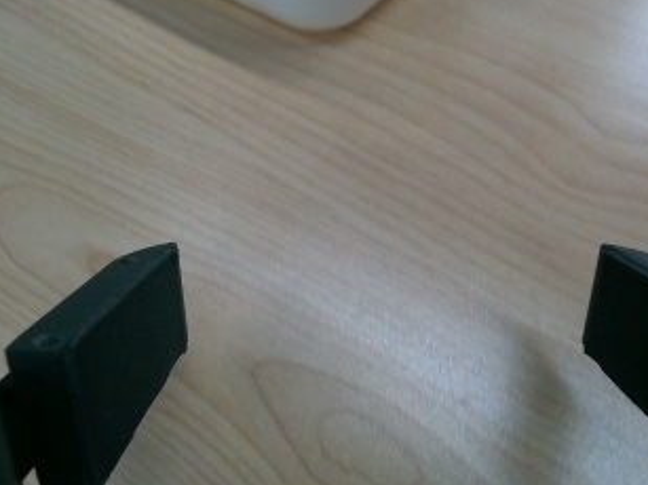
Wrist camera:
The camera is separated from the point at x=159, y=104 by 15.9 centimetres.
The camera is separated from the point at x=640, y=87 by 15.3 centimetres.
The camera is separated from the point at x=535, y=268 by 12.1 centimetres.
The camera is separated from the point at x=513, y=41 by 16.8 centimetres.
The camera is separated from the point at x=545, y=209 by 13.0 centimetres.
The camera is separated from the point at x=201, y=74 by 16.6 centimetres.
